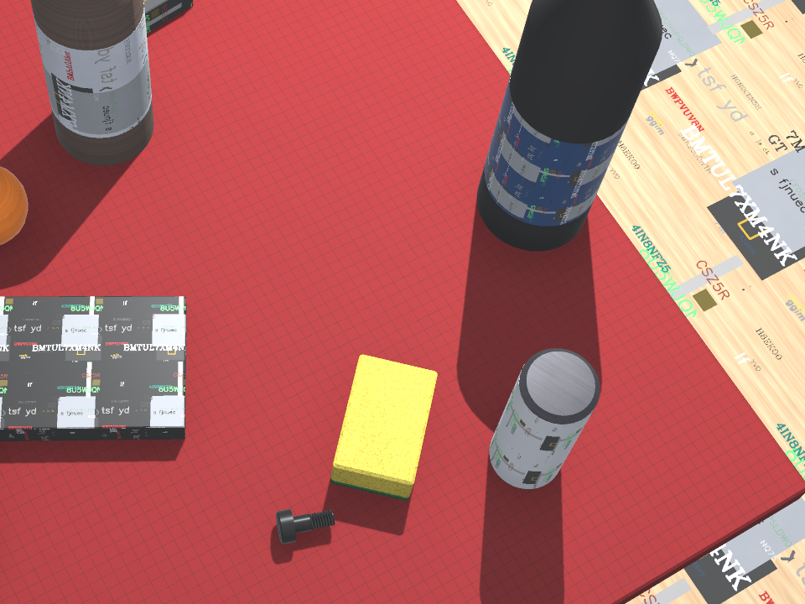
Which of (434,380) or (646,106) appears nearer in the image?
(434,380)

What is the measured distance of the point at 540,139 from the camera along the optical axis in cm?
102.8

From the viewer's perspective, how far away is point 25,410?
40.68 inches

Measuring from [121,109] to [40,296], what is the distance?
148 millimetres

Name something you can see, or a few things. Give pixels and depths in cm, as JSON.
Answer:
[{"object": "sponge", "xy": [383, 428], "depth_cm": 104.2}]

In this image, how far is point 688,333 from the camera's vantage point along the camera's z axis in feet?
3.743

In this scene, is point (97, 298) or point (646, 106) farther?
point (646, 106)

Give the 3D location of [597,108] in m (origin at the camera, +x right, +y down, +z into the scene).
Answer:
(0.128, -0.127, 0.984)

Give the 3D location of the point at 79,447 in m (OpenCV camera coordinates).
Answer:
(-0.227, 0.102, 1.051)

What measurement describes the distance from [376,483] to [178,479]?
0.140 meters

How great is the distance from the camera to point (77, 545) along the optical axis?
1020mm

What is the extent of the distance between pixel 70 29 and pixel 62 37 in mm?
13

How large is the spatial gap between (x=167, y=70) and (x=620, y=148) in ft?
2.883

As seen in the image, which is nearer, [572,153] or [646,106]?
[572,153]

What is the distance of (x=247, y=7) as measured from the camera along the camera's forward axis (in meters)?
1.234

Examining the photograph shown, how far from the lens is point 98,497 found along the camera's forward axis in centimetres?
103.6

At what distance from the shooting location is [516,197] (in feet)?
3.611

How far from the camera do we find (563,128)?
1007 millimetres
